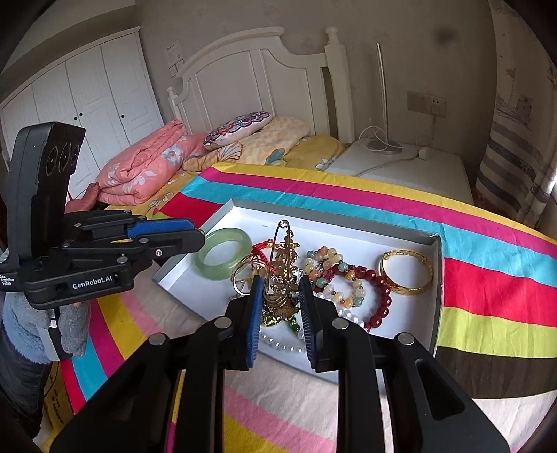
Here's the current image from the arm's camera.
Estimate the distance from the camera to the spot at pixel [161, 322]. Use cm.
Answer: 21.0 cm
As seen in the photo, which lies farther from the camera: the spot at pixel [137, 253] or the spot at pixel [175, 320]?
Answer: the spot at pixel [175, 320]
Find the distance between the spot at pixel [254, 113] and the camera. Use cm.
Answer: 96.5 cm
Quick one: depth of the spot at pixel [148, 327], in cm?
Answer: 20.5 cm
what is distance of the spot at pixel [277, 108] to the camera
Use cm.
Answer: 103.6 cm
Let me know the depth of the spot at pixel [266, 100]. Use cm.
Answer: 103.9 cm
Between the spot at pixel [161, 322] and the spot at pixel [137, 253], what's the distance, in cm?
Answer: 15.0 cm
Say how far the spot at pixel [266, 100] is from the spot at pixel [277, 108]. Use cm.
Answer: 8.8 cm
